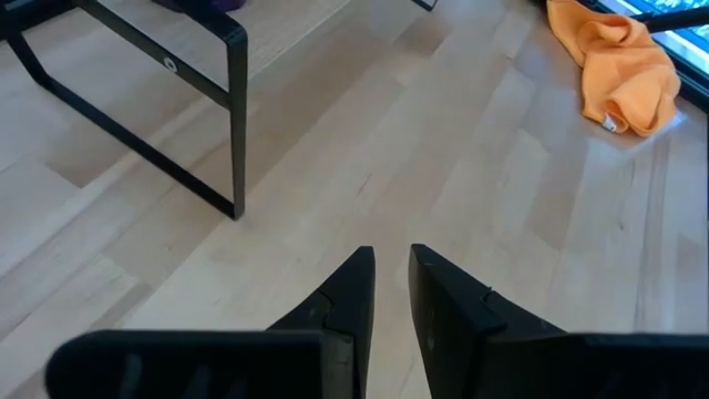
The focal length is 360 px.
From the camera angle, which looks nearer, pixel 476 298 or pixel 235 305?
pixel 476 298

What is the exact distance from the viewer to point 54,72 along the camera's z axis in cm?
30.2

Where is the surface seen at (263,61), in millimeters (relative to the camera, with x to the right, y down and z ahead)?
(-47, -71, 178)

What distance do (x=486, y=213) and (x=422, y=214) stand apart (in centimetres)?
7.4

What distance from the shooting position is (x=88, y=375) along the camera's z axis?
0.117 feet

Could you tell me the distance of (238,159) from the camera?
0.709ft

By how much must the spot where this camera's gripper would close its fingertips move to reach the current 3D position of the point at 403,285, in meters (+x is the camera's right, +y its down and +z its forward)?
(0.029, 0.051, 0.198)

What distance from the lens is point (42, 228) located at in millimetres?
250

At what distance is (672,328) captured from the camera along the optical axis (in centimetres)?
37.1

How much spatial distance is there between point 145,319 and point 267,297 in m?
0.08

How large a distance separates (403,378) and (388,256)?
9.7 centimetres

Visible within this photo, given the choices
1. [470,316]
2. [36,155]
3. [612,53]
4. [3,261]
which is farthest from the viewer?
[612,53]

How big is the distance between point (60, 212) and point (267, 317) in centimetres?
16.9

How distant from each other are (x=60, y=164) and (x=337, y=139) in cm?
22.7

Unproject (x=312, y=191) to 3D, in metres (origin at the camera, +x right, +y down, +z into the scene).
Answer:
(-0.040, -0.011, 0.323)

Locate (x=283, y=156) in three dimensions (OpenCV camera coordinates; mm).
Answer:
(-69, -43, 330)

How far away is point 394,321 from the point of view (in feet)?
0.95

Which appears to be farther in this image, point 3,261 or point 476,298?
point 3,261

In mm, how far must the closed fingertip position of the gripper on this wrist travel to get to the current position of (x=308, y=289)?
187

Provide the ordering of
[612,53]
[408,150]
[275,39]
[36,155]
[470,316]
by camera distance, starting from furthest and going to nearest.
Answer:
[612,53], [408,150], [36,155], [275,39], [470,316]

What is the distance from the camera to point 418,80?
0.43 m

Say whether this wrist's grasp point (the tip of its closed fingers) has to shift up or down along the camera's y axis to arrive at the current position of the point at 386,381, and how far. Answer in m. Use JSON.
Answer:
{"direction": "down", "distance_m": 0.115}

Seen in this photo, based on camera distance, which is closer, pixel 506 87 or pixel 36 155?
pixel 36 155

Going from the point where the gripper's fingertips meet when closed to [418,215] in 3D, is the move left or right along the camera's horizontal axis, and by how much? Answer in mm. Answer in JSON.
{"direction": "right", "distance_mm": 47}

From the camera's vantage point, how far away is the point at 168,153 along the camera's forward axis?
30.0 centimetres

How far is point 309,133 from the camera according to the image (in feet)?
1.15

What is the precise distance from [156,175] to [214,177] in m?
0.04
